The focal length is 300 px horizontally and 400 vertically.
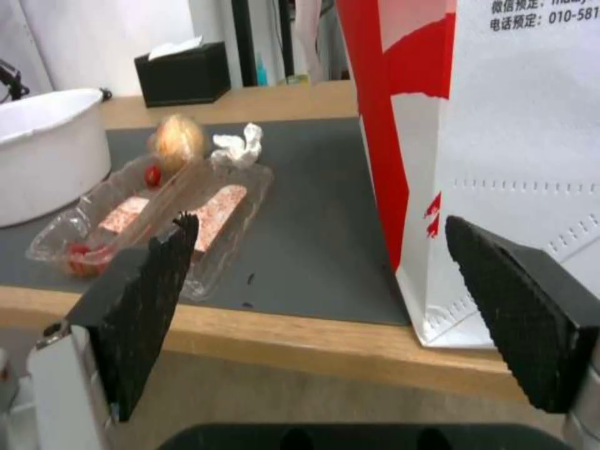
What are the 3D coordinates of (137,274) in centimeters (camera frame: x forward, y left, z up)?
(8.6, 4.6, -1.1)

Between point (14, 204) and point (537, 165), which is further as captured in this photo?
point (14, 204)

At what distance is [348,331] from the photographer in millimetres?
248

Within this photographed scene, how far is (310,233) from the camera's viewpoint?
34.4cm

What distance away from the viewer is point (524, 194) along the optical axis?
0.576ft

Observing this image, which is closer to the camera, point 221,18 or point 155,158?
point 155,158

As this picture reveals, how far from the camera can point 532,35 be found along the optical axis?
150mm

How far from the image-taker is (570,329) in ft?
0.23

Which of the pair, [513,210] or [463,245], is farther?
[513,210]

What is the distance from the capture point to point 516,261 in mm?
89

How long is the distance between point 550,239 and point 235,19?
98.0 centimetres

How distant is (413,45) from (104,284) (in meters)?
0.17

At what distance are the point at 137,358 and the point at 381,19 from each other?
0.18m

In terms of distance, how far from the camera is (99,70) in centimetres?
97.6

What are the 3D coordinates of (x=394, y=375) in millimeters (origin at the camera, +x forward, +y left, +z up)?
(229, -71, -87)

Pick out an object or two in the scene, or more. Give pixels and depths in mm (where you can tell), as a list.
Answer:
- knotted clear bag [178,141]
- red-and-white takeout bag [499,155]: 172 mm
- crumpled tissue [237,145]: 465 mm

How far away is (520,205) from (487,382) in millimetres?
97

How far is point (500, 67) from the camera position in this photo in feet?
0.52
